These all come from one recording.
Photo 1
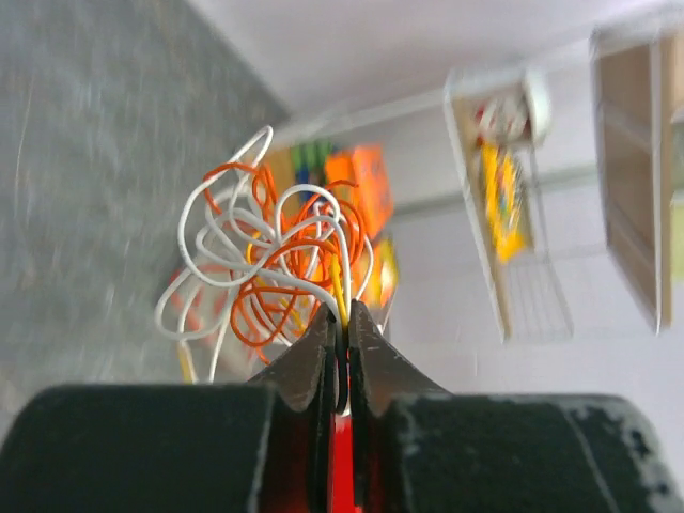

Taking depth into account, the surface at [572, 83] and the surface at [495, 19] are 8.1 in apart.
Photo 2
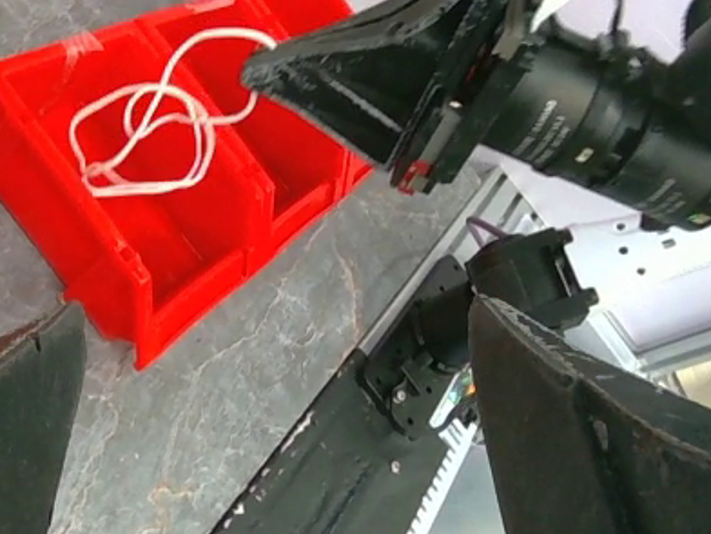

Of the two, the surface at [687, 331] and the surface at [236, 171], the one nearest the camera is the surface at [236, 171].
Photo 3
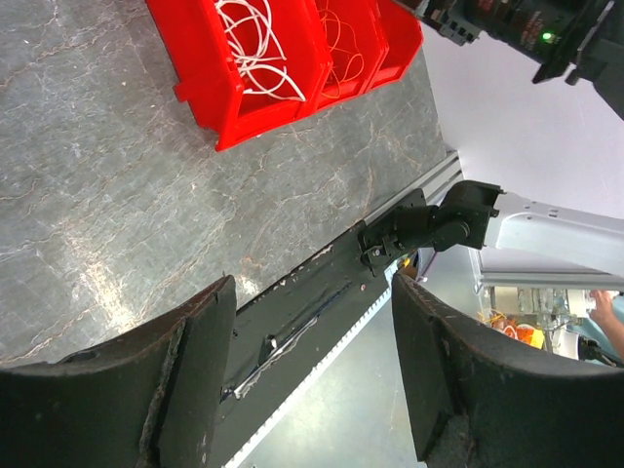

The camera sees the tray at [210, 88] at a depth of 12.0 in.
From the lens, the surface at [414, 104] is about 26.3 in away.
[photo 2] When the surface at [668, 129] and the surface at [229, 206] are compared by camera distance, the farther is the surface at [229, 206].
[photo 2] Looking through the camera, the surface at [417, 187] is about 12.1 in away.
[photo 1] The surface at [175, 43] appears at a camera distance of 16.5 in.
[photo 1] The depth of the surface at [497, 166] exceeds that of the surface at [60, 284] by 7.0 in.
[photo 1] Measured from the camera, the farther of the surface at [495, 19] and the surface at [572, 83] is the surface at [572, 83].
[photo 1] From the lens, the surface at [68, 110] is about 11.7 in away.
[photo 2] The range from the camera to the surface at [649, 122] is 11.1 in.
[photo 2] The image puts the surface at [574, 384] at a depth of 4.0 in.
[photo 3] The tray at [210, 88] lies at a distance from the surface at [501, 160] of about 25.0 in.
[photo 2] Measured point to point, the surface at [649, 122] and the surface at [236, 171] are 9.7 in apart.
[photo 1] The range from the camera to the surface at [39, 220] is 10.4 in.
